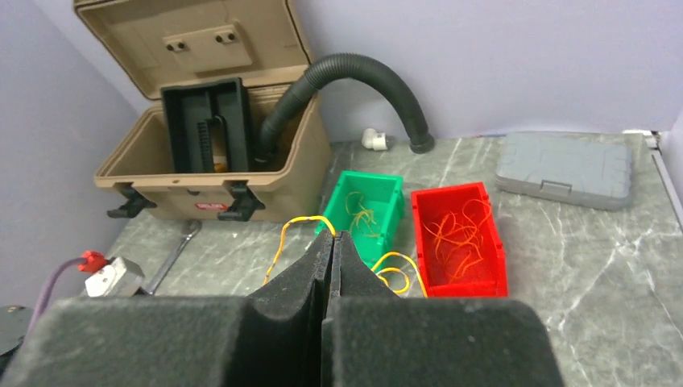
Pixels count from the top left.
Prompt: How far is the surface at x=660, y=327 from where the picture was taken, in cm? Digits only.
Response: 45.8

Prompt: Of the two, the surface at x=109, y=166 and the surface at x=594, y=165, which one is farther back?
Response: surface at x=109, y=166

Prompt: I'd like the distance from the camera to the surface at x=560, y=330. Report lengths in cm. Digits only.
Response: 48.5

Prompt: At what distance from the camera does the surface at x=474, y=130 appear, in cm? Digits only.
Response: 74.3

